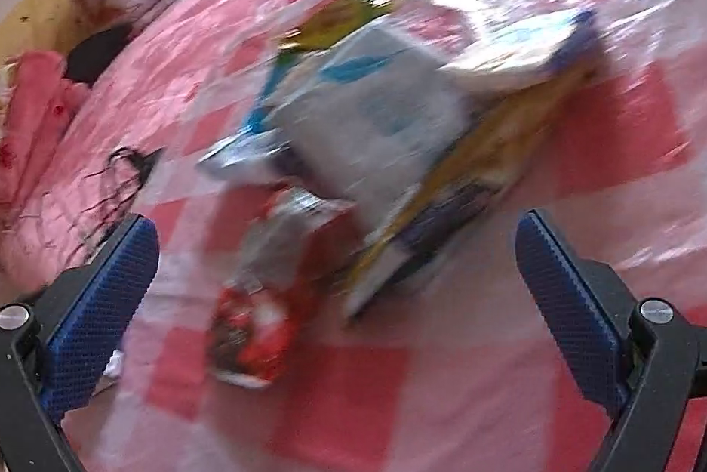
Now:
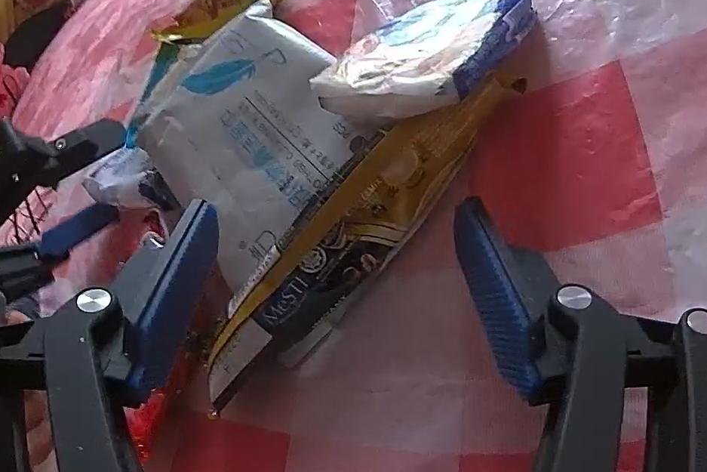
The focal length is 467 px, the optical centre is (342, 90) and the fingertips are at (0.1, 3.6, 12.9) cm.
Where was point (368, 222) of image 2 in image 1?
[482, 170]
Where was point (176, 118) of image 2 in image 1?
[316, 100]
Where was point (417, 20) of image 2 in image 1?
[513, 31]
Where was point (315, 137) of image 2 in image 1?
[440, 111]
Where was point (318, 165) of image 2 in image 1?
[444, 130]
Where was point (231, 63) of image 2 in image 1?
[364, 59]
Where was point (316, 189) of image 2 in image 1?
[443, 147]
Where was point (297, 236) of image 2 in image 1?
[426, 183]
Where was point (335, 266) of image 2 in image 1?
[459, 201]
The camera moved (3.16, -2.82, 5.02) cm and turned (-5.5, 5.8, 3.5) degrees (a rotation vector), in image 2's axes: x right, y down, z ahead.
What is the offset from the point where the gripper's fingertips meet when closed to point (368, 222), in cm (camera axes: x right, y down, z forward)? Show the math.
Same point in image 1: (482, 170)
Lens distortion: small
With the camera's turn undone = (482, 170) rotated by (5.5, -5.8, -3.5) degrees = (434, 116)
Parallax in y = 116 − 222 = -106 px
Pixels from centre = 116 − 90 = 26 px
Depth = (focal length × move down − pixels from centre × move ahead) ÷ parallax = (467 × (-2.82) − 26 × 5.02) ÷ (-106) = (-1316.94 − 130.52) ÷ (-106) = -1447.46 ÷ (-106) = 13.7 cm
Right of the camera = (x − centre x) × depth ÷ focal length = (368 − 342) × 13.7 ÷ 467 = 0.8 cm
Down from the camera = (y − centre y) × depth ÷ focal length = (222 − 90) × 13.7 ÷ 467 = 3.9 cm
Offset = (right, down, depth) − fingertips = (0.8, 3.9, 13.7) − (0.1, 3.6, 12.9) = (0.7, 0.3, 0.8) cm
Between the fingers? maybe
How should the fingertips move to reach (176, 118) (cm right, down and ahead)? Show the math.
Same point in image 1: (316, 100)
Lens distortion: too large to triangulate
Estimated depth ≈ 18.9 cm
Right of the camera ≈ -7.0 cm
Down from the camera ≈ 1.2 cm
Offset = (right, down, depth) − fingertips = (-7.0, 1.2, 18.9) − (0.1, 3.6, 12.9) = (-7.1, -2.4, 6.0) cm
Between the fingers? no
